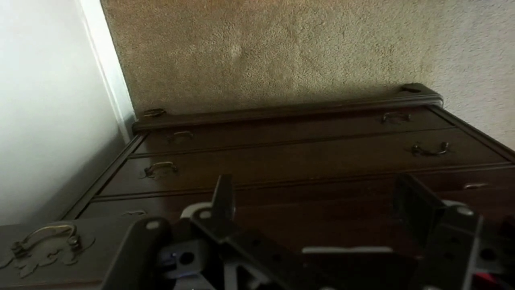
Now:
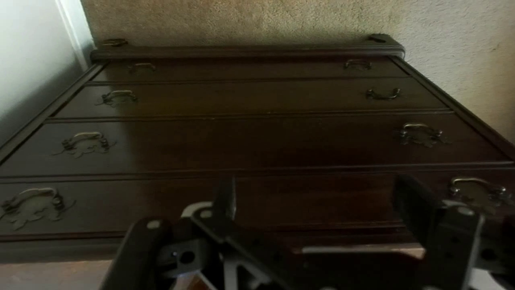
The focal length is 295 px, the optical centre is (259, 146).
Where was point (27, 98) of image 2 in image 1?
[75, 174]
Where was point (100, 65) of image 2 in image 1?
[142, 136]
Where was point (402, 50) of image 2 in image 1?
[440, 99]
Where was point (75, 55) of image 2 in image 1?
[119, 128]
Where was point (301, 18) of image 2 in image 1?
[331, 76]
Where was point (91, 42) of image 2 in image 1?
[132, 114]
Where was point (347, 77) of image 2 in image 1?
[387, 132]
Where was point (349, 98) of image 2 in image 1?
[395, 157]
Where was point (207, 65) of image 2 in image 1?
[241, 129]
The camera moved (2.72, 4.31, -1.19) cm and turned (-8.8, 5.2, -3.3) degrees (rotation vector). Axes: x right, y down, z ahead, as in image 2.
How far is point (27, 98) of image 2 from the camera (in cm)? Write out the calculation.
Same point in image 1: (75, 174)
Lens distortion: small
Without the rotation = (75, 174) rotated by (8.8, -5.2, 3.3) degrees = (35, 117)
Parallax in y = 117 − 98 = 19 px
Pixels from centre = 117 − 146 = -29 px
Depth = (focal length × move down − pixels from centre × move ahead) / parallax = (295 × 4.31 − (-29) × (-1.19)) / 19 = (1271.45 − 34.51) / 19 = 1236.94 / 19 = 65.1 cm
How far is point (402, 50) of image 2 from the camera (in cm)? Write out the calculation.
Same point in image 1: (440, 99)
Lens distortion: small
Without the rotation = (440, 99) rotated by (8.8, -5.2, 3.3) degrees = (414, 64)
Parallax in y = 64 − 50 = 14 px
Pixels from centre = 64 − 146 = -82 px
Depth = (focal length × move down − pixels from centre × move ahead) / parallax = (295 × 4.31 − (-82) × (-1.19)) / 14 = (1271.45 − 97.58) / 14 = 1173.87 / 14 = 83.8 cm
